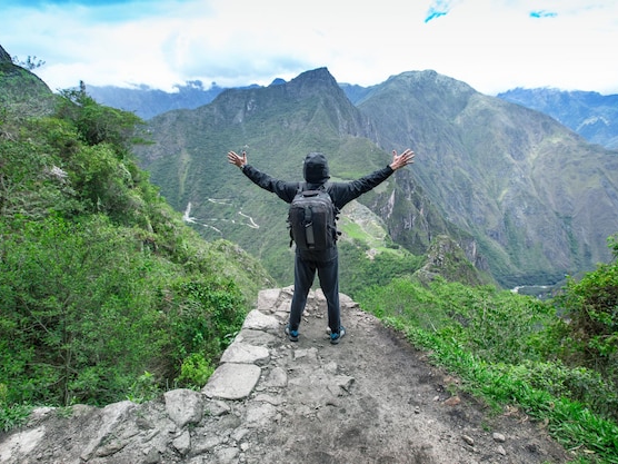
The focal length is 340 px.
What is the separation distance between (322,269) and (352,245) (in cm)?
6976

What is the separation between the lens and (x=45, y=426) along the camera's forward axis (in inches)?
121

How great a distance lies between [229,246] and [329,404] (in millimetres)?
24214

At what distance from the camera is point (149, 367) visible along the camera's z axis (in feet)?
16.4

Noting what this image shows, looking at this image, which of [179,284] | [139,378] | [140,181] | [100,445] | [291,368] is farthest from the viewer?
[140,181]

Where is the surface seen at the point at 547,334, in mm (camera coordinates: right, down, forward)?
(4527, 1940, 6173)

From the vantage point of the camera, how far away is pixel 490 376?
4.10 meters

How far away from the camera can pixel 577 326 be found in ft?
17.6

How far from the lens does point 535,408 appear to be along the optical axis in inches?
141

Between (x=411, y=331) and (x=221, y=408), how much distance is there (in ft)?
11.4

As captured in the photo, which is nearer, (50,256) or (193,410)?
(193,410)

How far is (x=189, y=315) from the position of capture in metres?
5.74

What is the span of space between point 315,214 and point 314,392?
216 cm

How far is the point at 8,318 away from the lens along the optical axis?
3.89 m

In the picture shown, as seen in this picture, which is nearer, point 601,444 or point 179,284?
point 601,444

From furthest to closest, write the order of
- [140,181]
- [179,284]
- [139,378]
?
[140,181] → [179,284] → [139,378]

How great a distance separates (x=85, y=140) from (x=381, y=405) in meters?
15.1

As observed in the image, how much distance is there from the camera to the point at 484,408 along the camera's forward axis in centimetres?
368

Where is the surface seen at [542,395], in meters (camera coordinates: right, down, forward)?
(2.64, 1.84, 3.66)

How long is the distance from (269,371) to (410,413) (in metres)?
1.83

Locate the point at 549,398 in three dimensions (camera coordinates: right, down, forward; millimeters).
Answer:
(2679, 1854, 3618)

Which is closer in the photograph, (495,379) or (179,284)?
(495,379)

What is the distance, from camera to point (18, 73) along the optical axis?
15.6 m
